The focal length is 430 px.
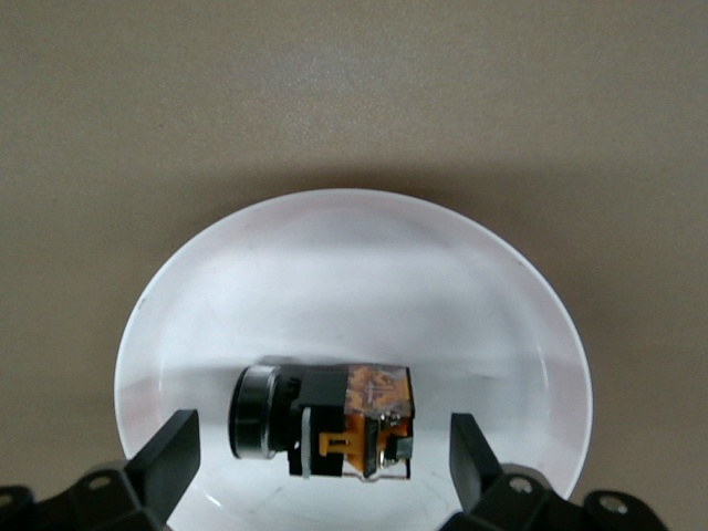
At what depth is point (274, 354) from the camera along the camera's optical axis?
179 millimetres

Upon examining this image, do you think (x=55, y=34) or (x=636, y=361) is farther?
(x=636, y=361)

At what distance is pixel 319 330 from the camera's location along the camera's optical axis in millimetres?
175

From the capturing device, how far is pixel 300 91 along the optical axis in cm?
15.3

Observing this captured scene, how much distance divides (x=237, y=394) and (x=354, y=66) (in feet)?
0.412

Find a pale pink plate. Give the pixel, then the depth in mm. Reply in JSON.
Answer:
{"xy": [354, 266], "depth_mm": 167}

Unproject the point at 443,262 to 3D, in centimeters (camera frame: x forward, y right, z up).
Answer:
(16.4, 3.3, 0.2)

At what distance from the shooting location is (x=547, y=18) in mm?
144

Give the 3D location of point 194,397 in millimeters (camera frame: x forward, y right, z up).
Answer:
(184, -70, -56)

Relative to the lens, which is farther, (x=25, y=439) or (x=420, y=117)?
(x=25, y=439)

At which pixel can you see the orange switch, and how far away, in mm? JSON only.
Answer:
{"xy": [328, 426], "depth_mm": 149}

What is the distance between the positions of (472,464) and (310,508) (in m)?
0.112

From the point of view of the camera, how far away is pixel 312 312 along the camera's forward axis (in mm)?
173

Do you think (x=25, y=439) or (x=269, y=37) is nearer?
(x=269, y=37)

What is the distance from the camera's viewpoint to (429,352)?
0.175 m

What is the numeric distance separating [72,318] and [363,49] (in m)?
0.161

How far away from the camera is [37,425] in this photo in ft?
0.640

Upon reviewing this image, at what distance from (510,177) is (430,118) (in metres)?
0.036

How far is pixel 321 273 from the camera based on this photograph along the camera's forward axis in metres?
0.168
